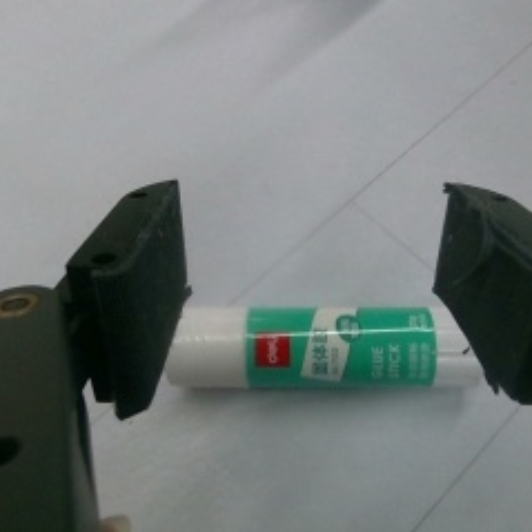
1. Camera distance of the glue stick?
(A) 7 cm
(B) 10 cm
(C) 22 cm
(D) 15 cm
(D) 15 cm
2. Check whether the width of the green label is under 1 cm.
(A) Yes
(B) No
(B) No
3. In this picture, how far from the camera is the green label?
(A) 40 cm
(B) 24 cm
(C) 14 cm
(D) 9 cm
(C) 14 cm
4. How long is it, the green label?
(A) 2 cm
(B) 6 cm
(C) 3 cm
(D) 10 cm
(B) 6 cm
